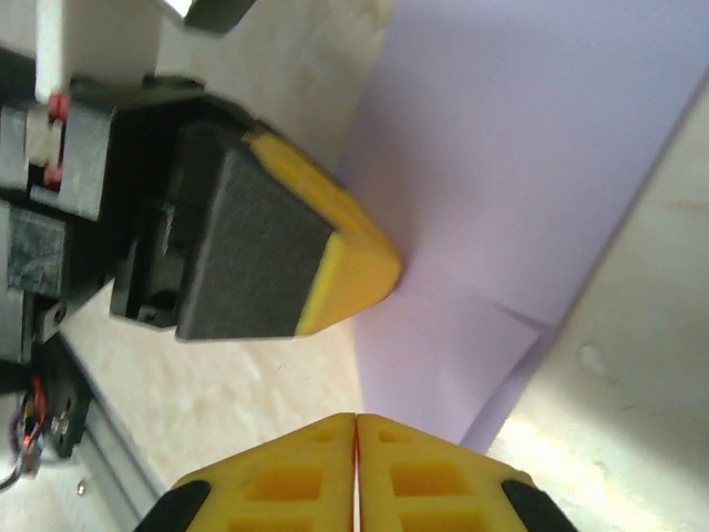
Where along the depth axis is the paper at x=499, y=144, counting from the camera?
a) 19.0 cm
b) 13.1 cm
b) 13.1 cm
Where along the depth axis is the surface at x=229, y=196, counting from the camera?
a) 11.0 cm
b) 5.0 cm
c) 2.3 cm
a) 11.0 cm
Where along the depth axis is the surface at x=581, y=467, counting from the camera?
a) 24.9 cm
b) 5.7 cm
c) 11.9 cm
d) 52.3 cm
c) 11.9 cm
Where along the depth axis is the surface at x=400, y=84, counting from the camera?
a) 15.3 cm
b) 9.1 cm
a) 15.3 cm
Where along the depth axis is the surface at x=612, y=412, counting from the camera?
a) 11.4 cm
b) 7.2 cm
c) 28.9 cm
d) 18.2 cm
a) 11.4 cm
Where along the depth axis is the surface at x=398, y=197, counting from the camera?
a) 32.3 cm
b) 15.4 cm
b) 15.4 cm
